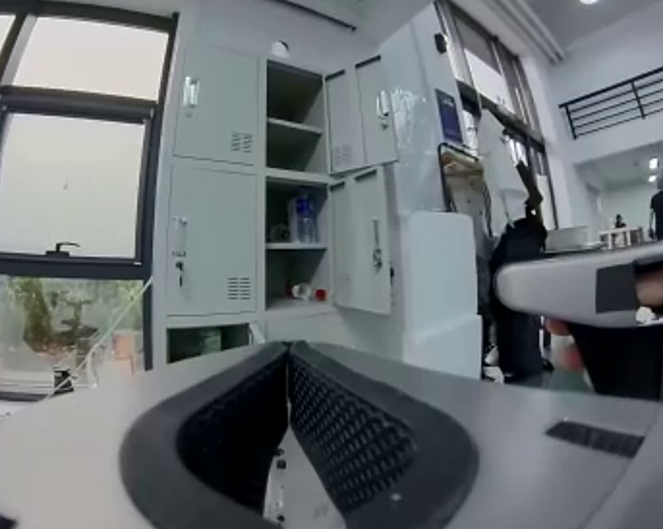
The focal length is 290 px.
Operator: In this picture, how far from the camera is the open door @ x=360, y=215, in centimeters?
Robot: 90.0
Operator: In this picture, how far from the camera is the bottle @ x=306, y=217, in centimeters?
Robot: 106.5
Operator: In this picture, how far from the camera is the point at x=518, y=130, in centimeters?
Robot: 396.3
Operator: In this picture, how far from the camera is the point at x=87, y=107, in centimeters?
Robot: 101.2
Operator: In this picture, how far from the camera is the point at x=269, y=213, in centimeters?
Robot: 128.8
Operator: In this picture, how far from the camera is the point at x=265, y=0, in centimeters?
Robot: 130.5
